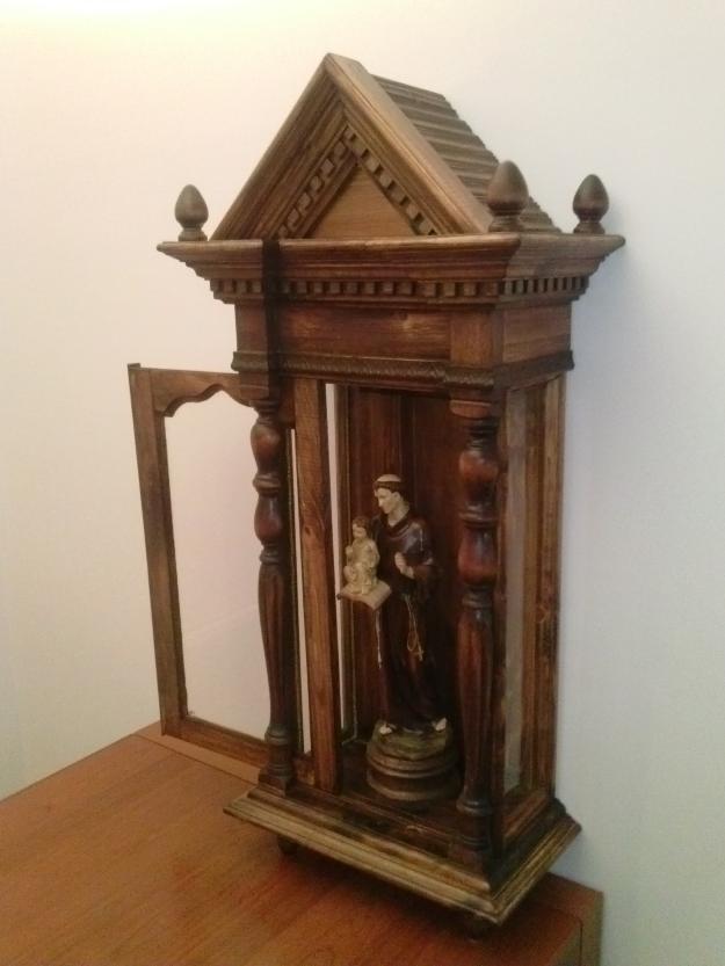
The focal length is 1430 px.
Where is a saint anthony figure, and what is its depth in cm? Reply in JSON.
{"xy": [404, 614], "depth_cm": 114.9}
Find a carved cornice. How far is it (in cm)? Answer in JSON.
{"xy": [403, 268], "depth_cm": 95.9}
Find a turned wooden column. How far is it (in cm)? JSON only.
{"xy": [476, 624], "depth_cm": 99.9}
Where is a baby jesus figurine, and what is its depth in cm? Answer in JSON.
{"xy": [363, 567], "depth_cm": 110.8}
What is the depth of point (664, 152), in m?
1.015
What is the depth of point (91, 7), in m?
1.321
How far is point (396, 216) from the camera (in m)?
0.986
